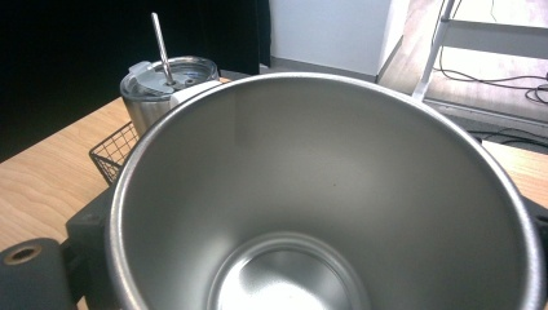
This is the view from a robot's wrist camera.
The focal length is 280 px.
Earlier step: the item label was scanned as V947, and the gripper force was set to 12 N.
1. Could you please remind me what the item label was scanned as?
The item label was scanned as V947.
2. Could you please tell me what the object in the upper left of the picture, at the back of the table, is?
It is a tumbler with a clear lid and a straw.
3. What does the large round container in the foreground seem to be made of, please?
It seems to be made of metal, probably stainless steel.
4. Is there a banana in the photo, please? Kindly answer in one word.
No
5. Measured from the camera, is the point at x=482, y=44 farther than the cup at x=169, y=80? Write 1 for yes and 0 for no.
1
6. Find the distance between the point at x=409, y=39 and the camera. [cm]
226.5 cm
